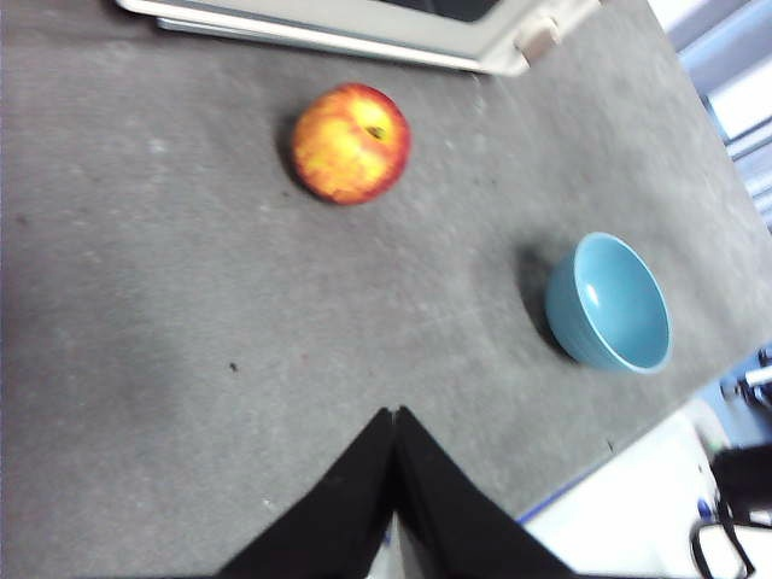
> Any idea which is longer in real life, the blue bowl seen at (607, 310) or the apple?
The blue bowl.
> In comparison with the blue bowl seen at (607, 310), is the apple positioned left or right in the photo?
Left.
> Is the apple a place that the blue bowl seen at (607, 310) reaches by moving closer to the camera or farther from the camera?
Closer.
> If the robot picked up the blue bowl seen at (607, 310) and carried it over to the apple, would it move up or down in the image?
Up.
